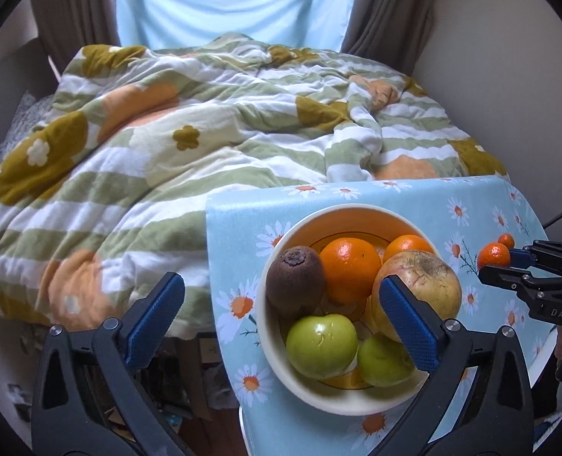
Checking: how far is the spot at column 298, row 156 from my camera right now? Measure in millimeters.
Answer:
approximately 528mm
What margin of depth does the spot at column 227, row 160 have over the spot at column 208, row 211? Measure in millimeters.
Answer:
approximately 260mm
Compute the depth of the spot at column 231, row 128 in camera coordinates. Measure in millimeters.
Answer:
approximately 525mm
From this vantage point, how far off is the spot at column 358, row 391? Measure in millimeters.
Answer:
approximately 163mm
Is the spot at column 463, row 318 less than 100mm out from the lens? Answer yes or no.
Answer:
no
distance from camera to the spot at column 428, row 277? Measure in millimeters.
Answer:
approximately 126mm
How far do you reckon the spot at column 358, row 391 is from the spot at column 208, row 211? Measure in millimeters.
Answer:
approximately 236mm
